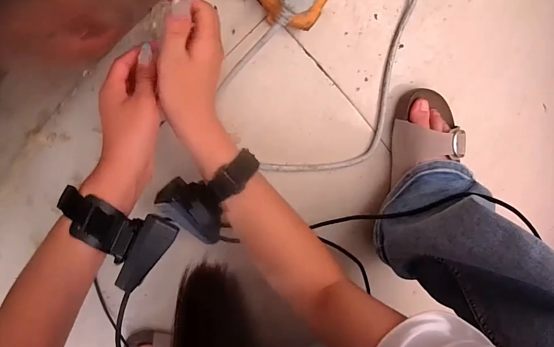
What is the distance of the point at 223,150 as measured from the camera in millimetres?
318

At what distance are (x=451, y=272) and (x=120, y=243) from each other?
13.20 inches

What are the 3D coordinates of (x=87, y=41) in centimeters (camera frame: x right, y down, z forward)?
(-16.2, -11.5, 26.1)

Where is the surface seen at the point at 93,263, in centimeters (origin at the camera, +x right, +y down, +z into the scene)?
(-14.3, 7.2, 24.7)

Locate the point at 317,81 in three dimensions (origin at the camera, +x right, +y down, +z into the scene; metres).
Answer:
(0.049, -0.107, 0.405)

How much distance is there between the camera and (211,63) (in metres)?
0.291

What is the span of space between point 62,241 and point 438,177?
39.3 cm

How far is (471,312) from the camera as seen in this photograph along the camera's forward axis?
28.5cm

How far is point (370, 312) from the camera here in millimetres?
287

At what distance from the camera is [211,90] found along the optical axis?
0.301 meters

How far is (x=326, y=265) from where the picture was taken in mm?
330

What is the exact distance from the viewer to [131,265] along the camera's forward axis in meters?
0.269

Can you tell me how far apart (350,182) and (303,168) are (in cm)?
6.8

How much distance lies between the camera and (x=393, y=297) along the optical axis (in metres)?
0.495

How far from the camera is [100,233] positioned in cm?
24.6

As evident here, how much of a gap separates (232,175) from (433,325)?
0.210 meters

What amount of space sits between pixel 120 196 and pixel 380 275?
1.278 ft
